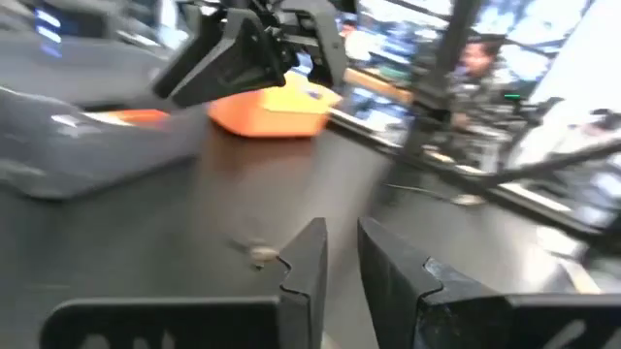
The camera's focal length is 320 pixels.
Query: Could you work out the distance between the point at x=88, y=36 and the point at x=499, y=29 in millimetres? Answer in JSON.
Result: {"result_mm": 3645}
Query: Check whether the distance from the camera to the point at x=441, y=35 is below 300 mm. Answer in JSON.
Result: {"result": false}
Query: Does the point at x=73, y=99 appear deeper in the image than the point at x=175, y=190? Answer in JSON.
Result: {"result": true}
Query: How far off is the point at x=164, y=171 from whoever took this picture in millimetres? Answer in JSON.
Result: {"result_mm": 319}
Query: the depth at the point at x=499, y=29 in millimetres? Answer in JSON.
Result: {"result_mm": 2837}
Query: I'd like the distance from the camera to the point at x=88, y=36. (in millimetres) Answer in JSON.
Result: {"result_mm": 2692}
